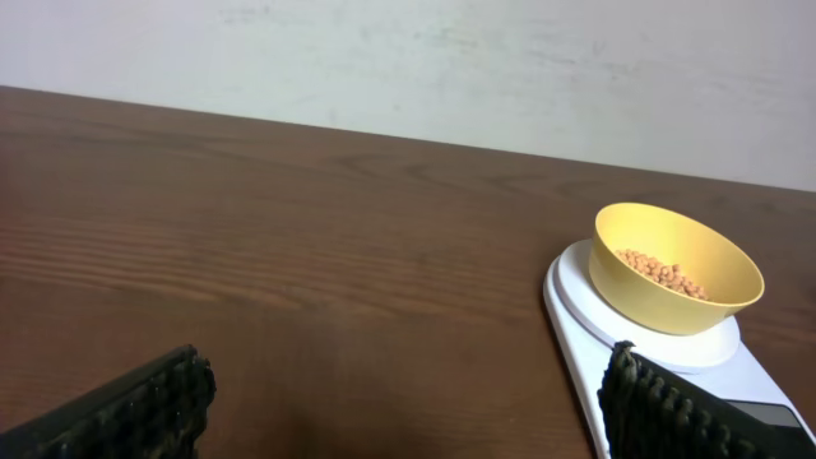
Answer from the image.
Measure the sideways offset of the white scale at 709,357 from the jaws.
right by 8.3 inches

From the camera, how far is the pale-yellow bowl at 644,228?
13.9 inches

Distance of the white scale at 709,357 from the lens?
11.3 inches

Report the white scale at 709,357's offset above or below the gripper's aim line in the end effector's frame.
down by 5.3 inches

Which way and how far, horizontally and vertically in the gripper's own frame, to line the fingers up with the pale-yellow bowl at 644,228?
right by 7.9 inches, down by 3.3 inches

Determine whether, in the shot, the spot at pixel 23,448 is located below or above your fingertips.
below

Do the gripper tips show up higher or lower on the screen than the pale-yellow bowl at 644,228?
lower

